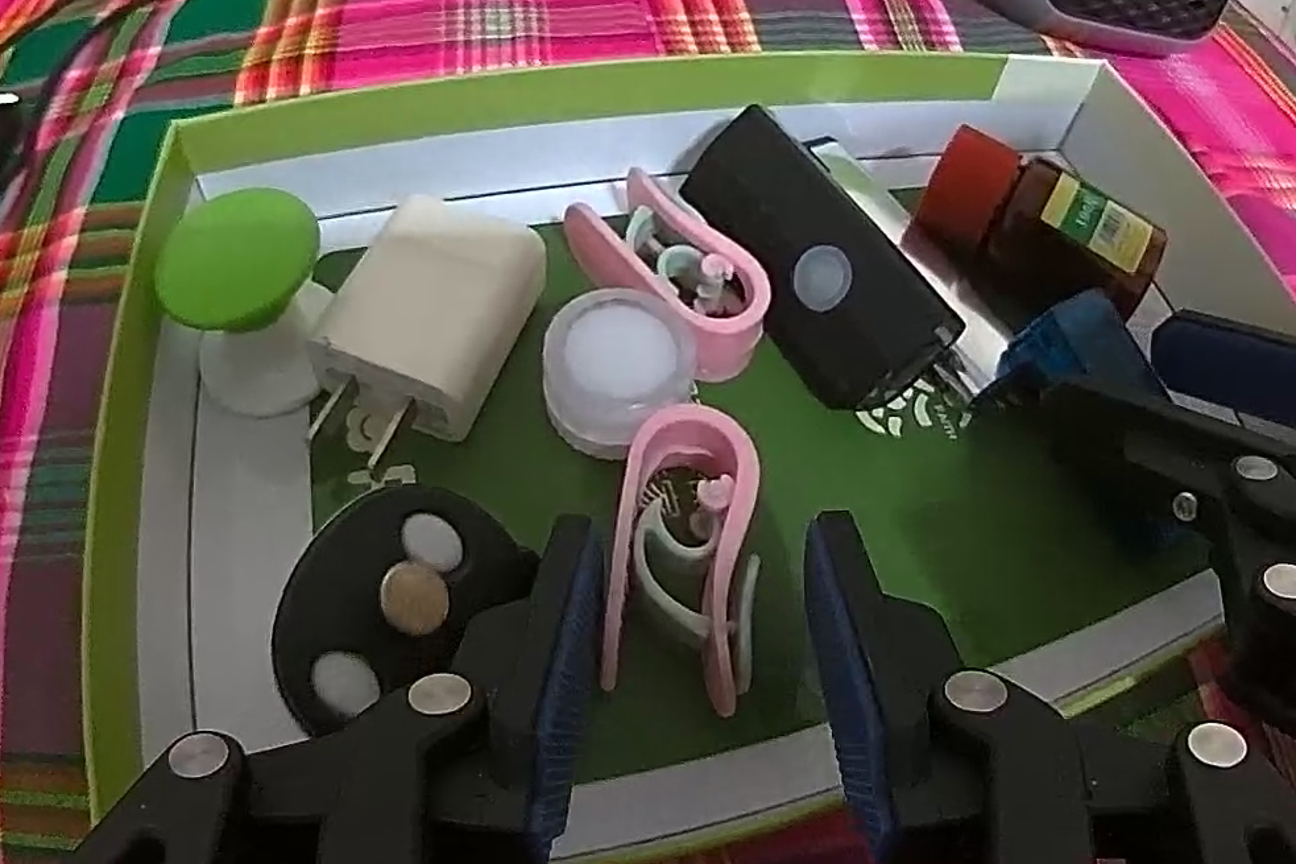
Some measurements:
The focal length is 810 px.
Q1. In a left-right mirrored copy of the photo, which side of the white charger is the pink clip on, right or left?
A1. Left

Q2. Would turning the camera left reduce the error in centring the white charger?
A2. Yes

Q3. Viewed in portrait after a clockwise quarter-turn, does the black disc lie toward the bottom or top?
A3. Top

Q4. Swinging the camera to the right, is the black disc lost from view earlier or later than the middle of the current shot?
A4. Earlier

